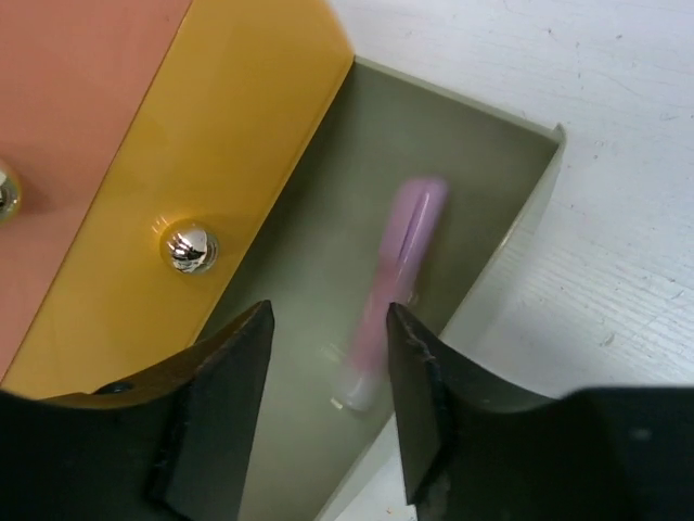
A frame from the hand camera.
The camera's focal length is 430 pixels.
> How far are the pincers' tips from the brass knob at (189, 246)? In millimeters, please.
around 63 millimeters
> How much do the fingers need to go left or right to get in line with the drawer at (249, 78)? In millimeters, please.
left: 31 millimeters
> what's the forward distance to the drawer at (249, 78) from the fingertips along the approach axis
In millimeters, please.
around 73 millimeters
